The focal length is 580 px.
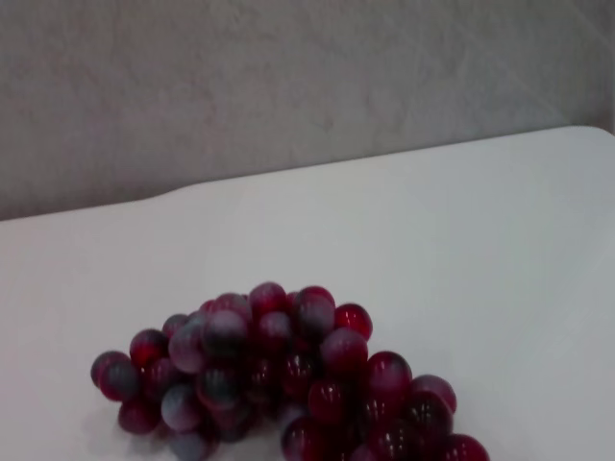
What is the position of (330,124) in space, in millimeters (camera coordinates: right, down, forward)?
(15, -104, 561)

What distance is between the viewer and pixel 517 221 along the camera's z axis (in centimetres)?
42.3

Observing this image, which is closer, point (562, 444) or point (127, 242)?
point (562, 444)

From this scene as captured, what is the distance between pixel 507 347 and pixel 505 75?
0.322m

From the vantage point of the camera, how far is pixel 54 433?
0.298m

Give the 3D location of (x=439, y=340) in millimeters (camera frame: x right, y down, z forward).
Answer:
(68, 59, 315)

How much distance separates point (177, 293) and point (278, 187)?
18.3 cm

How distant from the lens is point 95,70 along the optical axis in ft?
1.781

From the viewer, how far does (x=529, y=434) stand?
0.252m

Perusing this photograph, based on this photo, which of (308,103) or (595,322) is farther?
(308,103)

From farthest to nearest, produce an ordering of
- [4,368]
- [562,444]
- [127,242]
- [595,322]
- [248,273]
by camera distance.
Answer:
[127,242], [248,273], [4,368], [595,322], [562,444]

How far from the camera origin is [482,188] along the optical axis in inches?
18.96

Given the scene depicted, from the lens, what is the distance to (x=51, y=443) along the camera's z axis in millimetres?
292

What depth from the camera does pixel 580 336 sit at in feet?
0.990

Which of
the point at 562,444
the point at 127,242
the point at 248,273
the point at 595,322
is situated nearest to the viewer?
the point at 562,444

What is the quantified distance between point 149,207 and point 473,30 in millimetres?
339

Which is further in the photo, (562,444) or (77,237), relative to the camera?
(77,237)

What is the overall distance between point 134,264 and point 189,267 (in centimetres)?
5.1

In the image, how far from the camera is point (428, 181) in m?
0.513

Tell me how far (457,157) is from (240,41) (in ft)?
0.746

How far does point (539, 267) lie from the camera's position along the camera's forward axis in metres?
0.365

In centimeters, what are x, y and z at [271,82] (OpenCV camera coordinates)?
(-4.0, -14.0, 54.3)

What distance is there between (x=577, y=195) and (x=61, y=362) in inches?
14.91
